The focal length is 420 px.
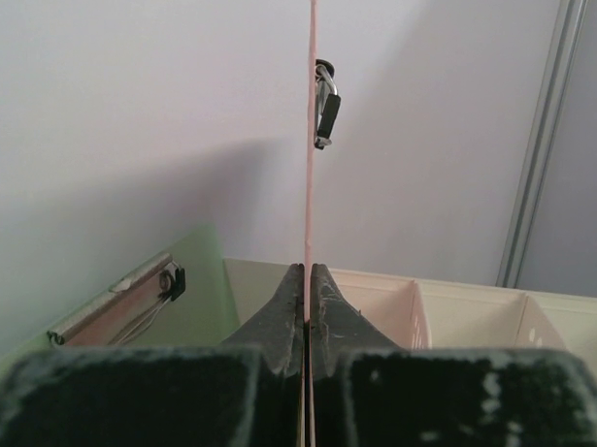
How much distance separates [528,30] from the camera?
0.574 meters

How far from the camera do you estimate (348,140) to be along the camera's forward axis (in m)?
0.390

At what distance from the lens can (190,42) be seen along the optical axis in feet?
0.866

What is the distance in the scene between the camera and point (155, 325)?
0.245 meters

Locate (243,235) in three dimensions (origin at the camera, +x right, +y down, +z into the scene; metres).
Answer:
(-0.045, 0.009, 0.341)

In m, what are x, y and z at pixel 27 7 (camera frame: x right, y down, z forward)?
(-0.131, -0.105, 0.206)

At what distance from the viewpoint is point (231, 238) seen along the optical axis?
33.4 cm

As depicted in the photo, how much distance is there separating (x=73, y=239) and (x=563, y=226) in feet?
2.386

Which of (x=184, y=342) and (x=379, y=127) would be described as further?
(x=379, y=127)

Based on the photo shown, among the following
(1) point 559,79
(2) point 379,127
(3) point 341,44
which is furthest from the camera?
(1) point 559,79

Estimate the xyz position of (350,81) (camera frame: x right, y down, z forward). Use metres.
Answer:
(0.047, -0.127, 0.371)

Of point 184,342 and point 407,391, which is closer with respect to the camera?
point 407,391

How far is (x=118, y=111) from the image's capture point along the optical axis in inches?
9.83

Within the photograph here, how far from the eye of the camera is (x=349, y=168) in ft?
1.330

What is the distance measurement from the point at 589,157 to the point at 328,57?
528 millimetres

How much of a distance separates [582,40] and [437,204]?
37.1cm

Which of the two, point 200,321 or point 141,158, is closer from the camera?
point 141,158

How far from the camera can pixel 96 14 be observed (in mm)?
225

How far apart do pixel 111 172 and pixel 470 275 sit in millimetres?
589

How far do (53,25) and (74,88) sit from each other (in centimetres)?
3.1

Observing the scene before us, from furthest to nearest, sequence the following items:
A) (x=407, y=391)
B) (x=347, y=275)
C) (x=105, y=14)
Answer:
1. (x=347, y=275)
2. (x=105, y=14)
3. (x=407, y=391)

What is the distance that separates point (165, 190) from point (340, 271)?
0.452 feet

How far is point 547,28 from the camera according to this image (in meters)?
0.610
